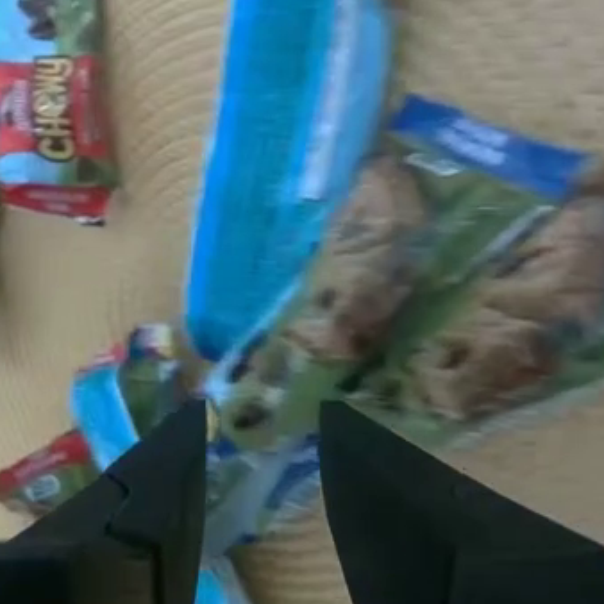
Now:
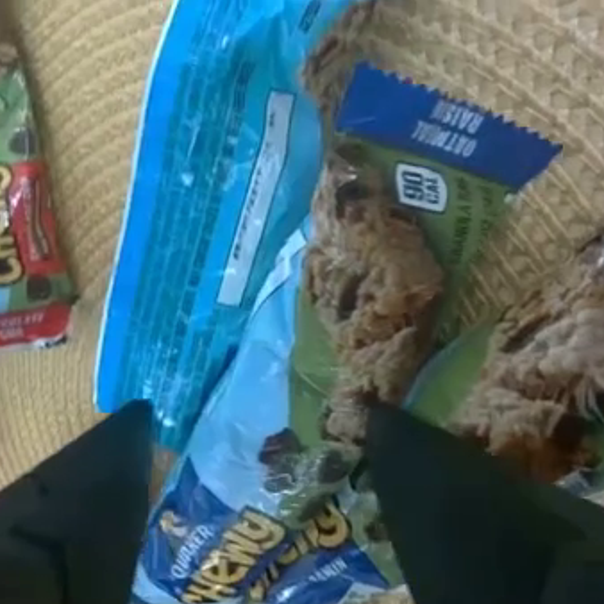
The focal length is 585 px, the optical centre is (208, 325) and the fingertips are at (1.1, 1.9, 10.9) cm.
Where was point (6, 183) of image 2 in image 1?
[68, 73]
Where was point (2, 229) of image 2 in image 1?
[61, 111]
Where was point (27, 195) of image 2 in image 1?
[85, 86]
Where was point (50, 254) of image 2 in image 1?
[100, 142]
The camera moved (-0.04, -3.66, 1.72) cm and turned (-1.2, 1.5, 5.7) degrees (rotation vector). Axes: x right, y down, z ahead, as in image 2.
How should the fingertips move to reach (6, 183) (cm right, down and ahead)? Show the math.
Same point in image 1: (68, 73)
Lens distortion: small
Without the rotation = (68, 73) rotated by (1.2, -1.5, -5.7) degrees = (25, 73)
Shift in y = 73 − 183 = -110 px
Pixels from centre = 73 − 325 = -252 px
Depth = (focal length × move down − pixels from centre × move ahead) / shift = (585 × (-3.66) − (-252) × 1.72) / (-110) = (-2141.1 − (-433.44)) / (-110) = -1707.66 / (-110) = 15.5 cm
Right of the camera = (x − centre x) × depth / focal length = (6 − 208) × 15.5 / 585 = -5.4 cm
Down from the camera = (y − centre y) × depth / focal length = (183 − 325) × 15.5 / 585 = -3.8 cm
From the fingertips = (right, down, depth) − fingertips = (-5.4, -3.8, 15.5) − (1.1, 1.9, 10.9) = (-6.5, -5.7, 4.6) cm
Would closing now pinch that exact spot? no
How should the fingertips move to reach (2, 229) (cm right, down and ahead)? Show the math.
Same point in image 1: (61, 111)
Lens distortion: small
Without the rotation = (61, 111) rotated by (1.2, -1.5, -5.7) degrees = (22, 112)
Shift in y = 112 − 229 = -117 px
Pixels from centre = 112 − 325 = -213 px
Depth = (focal length × move down − pixels from centre × move ahead) / shift = (585 × (-3.66) − (-213) × 1.72) / (-117) = (-2141.1 − (-366.36)) / (-117) = -1774.74 / (-117) = 15.2 cm
Right of the camera = (x − centre x) × depth / focal length = (2 − 208) × 15.2 / 585 = -5.4 cm
Down from the camera = (y − centre y) × depth / focal length = (229 − 325) × 15.2 / 585 = -2.5 cm
From the fingertips = (right, down, depth) − fingertips = (-5.4, -2.5, 15.2) − (1.1, 1.9, 10.9) = (-6.5, -4.4, 4.3) cm
Would closing now pinch that exact spot? no
